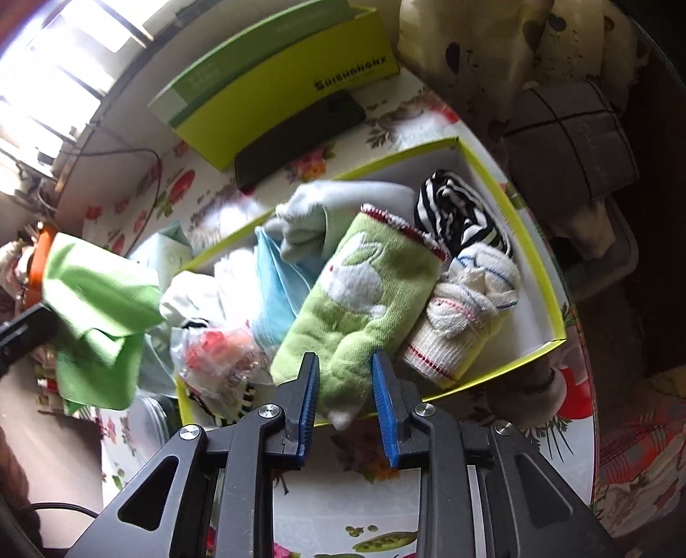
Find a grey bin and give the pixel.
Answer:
(570, 141)

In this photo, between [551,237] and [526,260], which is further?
[551,237]

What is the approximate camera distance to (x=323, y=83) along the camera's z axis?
0.786ft

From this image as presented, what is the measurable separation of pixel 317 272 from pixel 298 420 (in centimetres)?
10.5

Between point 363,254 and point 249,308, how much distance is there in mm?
99

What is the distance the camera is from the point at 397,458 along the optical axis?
2.61 inches

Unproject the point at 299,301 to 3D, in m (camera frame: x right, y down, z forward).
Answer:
(-0.026, 0.006, 0.158)

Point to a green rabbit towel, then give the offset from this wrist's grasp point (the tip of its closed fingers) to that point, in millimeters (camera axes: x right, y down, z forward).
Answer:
[365,292], offset (10, -36, -2)

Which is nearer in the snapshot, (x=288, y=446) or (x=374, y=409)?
(x=288, y=446)

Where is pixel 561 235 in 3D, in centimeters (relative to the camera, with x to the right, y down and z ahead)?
(41.5, -10.8, 36.4)

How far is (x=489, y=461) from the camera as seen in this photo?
5.9 centimetres

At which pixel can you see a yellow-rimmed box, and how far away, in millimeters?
(531,259), 124 millimeters

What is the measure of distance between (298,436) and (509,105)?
1.287ft

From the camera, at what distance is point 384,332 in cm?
12.4

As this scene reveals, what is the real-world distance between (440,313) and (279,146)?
0.821 feet

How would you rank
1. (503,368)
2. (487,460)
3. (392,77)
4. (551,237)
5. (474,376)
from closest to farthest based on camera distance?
1. (487,460)
2. (503,368)
3. (474,376)
4. (392,77)
5. (551,237)

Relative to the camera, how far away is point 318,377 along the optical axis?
11.9 cm

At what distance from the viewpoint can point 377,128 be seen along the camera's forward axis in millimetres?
226

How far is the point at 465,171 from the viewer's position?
16.3 cm

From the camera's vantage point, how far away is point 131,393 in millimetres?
104
